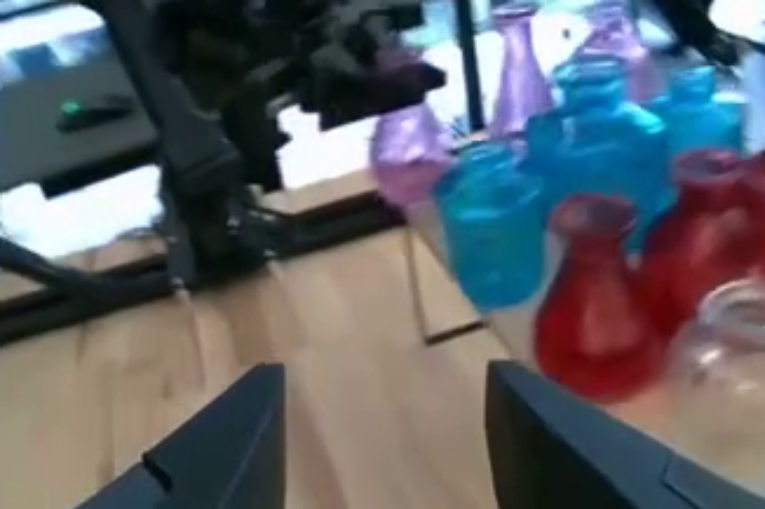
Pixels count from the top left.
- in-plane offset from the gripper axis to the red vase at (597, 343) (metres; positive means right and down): [0.125, 0.113]
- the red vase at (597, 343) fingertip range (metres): 0.294
